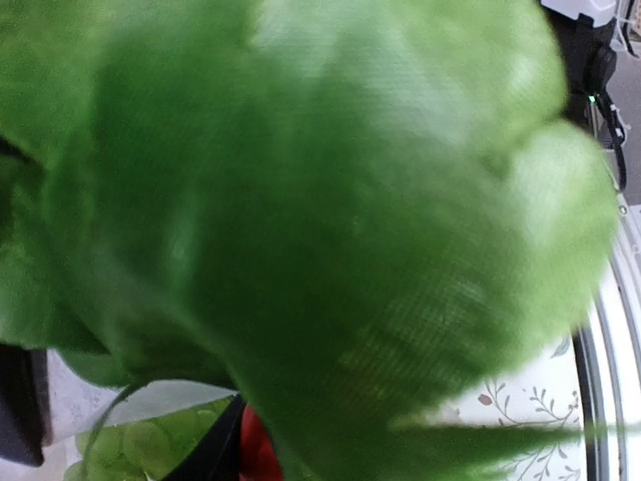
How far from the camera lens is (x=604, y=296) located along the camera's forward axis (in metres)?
0.21

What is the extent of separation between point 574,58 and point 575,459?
309mm

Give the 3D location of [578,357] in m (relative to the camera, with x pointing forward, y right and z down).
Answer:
(0.202, 0.204, 0.095)

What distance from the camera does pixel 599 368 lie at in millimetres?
188

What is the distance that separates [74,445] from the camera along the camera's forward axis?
0.26 m

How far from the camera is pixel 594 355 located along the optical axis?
0.639ft

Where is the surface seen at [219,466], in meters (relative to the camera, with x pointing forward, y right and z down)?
(0.058, -0.020, 0.048)

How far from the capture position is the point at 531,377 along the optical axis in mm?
205

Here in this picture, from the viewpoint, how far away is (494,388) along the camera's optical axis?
210 millimetres

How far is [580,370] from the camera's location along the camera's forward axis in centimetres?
19.6

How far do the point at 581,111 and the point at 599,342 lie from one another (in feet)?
0.70

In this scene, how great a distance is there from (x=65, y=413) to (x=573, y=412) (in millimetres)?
500

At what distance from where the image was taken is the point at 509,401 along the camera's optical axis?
202 mm

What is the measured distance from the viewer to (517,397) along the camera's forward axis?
0.20 m

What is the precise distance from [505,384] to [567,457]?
8.1cm

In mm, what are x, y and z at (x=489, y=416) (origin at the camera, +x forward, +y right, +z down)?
(201, 124, 130)
